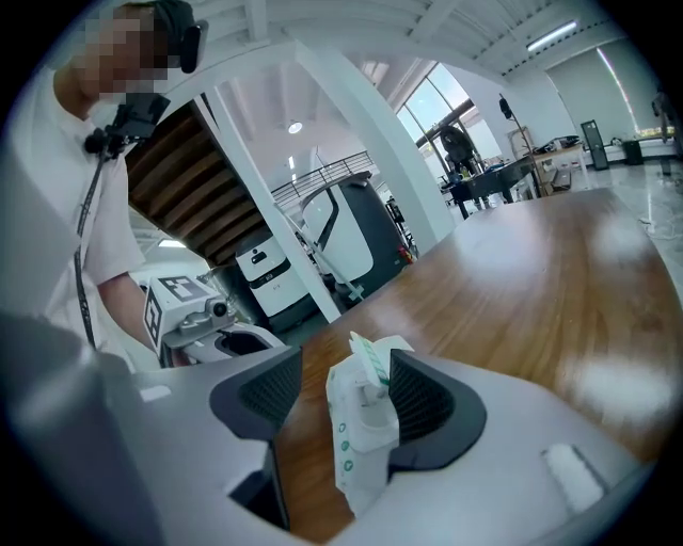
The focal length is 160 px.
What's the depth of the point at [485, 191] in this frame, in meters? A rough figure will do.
Roughly 0.88 m
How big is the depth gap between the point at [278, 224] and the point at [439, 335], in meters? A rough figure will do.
Roughly 0.74 m
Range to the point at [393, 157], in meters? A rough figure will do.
Roughly 0.86 m
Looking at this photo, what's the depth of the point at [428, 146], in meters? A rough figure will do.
Roughly 5.17 m
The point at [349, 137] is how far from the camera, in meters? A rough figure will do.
Roughly 5.93 m
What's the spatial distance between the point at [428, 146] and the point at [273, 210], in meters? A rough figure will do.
Roughly 7.44 m
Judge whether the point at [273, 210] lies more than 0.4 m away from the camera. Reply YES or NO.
YES
